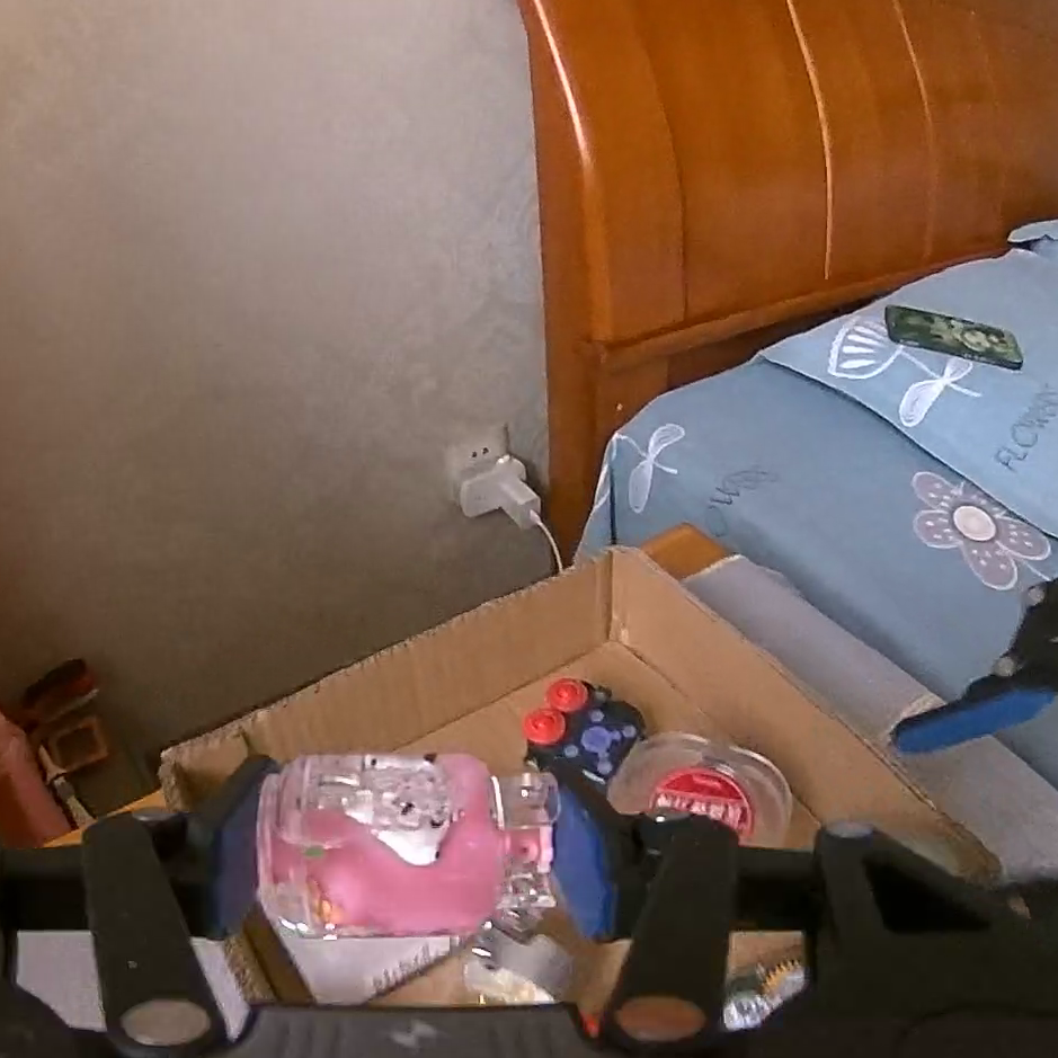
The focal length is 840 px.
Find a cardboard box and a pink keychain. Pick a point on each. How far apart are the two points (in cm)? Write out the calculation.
Cardboard box: at (620, 625), depth ≈ 44.0 cm
Pink keychain: at (369, 844), depth ≈ 12.6 cm
Offset in the image plane ≈ 11.8 cm
Depth offset = 44.0 − 12.6 = 31.4 cm
Distance = √(offset in the image plane² + depth offset²) = √(11.8² + 31.4²) = 33.5 cm
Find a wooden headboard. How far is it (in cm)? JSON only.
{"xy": [807, 86], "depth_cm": 76.9}
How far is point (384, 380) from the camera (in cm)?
92.6
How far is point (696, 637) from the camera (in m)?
0.382
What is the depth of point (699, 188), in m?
0.750
